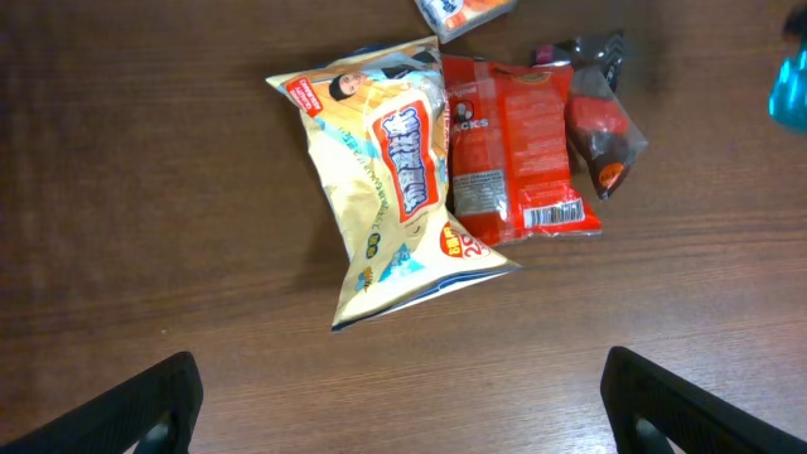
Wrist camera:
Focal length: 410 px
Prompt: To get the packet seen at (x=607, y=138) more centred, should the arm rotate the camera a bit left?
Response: no

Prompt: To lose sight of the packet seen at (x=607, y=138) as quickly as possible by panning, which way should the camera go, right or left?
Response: left

